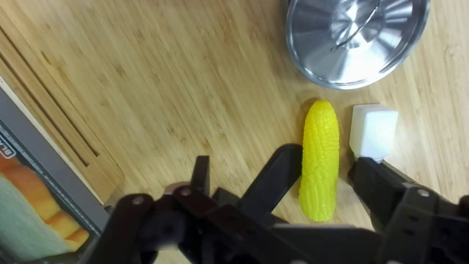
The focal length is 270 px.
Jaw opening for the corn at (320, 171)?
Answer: I'd estimate 4.1cm.
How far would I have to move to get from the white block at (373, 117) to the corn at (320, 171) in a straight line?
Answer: The distance is about 8.5cm.
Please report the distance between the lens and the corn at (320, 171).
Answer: Maybe 32.1cm.
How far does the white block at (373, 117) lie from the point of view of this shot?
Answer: About 29.9cm.
